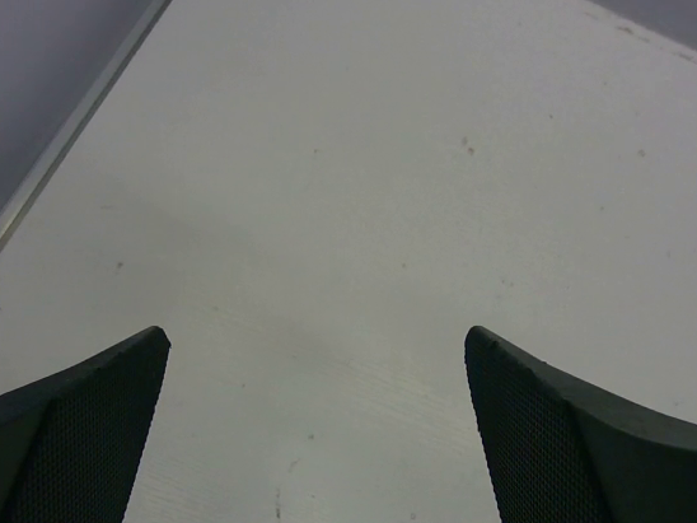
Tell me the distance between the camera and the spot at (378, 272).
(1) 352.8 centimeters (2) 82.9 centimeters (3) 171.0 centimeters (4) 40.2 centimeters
(4) 40.2 centimeters
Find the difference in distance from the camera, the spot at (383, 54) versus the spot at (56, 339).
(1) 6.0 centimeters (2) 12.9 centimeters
(2) 12.9 centimeters
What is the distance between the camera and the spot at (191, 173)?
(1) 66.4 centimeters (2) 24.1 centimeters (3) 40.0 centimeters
(3) 40.0 centimeters
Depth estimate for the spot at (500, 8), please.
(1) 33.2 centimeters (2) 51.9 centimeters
(2) 51.9 centimeters
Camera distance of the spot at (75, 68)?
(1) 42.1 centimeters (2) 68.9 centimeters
(1) 42.1 centimeters
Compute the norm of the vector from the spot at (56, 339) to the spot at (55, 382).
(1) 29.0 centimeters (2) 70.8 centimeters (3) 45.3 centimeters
(1) 29.0 centimeters
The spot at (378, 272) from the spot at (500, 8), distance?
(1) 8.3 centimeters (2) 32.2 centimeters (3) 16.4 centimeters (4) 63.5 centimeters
(2) 32.2 centimeters
